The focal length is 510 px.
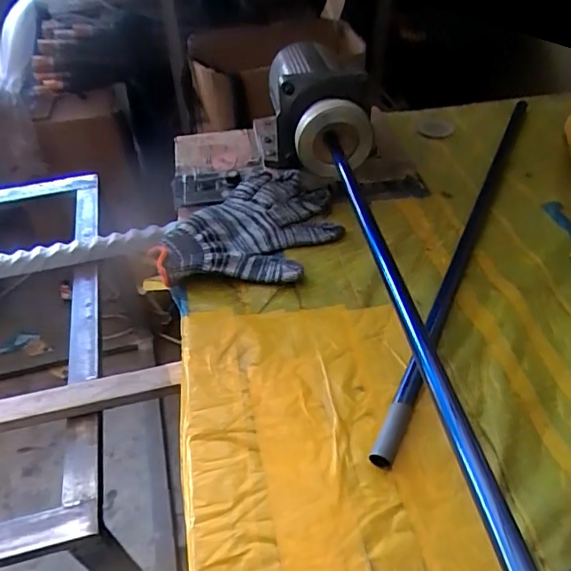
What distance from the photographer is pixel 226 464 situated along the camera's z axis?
34.0 centimetres

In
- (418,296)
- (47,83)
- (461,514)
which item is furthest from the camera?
(47,83)

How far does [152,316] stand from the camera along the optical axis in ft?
4.333

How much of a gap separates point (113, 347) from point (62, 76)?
0.633 m

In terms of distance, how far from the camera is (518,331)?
404 mm

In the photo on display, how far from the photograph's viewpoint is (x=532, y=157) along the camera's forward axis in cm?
56.3

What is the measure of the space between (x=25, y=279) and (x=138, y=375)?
2.943 ft

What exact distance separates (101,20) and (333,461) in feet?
4.081

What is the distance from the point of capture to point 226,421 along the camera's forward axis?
360mm

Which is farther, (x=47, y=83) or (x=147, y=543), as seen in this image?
(x=47, y=83)

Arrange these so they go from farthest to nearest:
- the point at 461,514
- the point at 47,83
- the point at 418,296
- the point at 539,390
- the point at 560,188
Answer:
the point at 47,83, the point at 560,188, the point at 418,296, the point at 539,390, the point at 461,514

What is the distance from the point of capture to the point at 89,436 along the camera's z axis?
0.614 metres

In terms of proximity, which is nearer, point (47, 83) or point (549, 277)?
point (549, 277)

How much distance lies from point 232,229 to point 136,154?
3.814 ft

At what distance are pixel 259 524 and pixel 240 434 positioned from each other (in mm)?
62

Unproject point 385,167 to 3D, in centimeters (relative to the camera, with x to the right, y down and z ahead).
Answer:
(11.2, -13.3, 57.6)

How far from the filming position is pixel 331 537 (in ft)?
0.996

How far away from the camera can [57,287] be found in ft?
4.552

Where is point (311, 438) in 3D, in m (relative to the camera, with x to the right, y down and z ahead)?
(0.018, 0.104, 0.349)

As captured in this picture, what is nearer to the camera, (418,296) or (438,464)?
(438,464)

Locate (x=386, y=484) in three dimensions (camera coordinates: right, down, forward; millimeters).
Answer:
(64, 127, 326)

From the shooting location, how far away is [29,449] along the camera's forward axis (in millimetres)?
1111

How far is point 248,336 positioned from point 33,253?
539 millimetres
